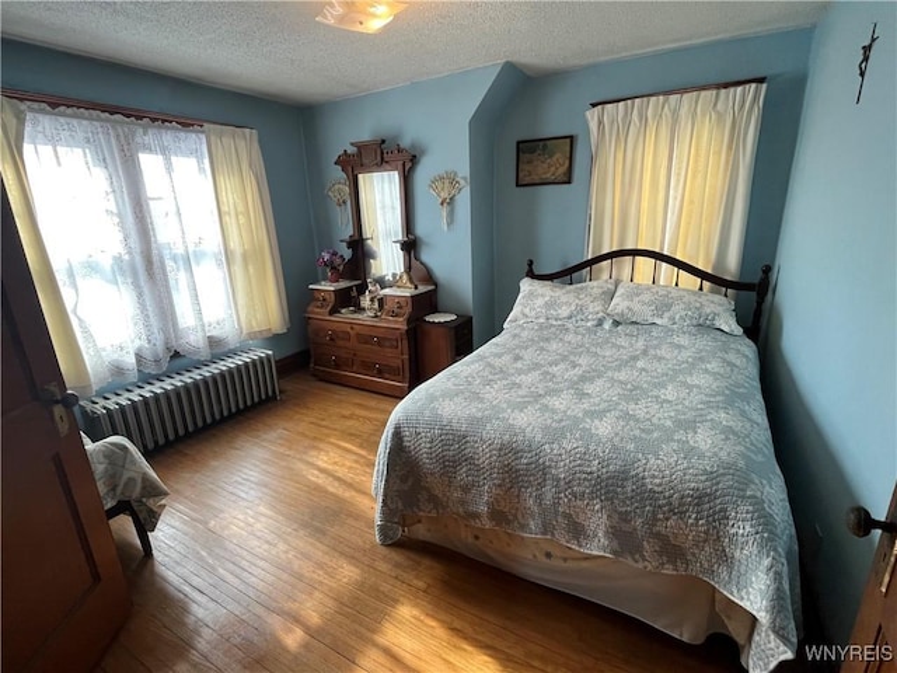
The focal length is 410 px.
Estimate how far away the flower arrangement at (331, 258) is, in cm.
377.3
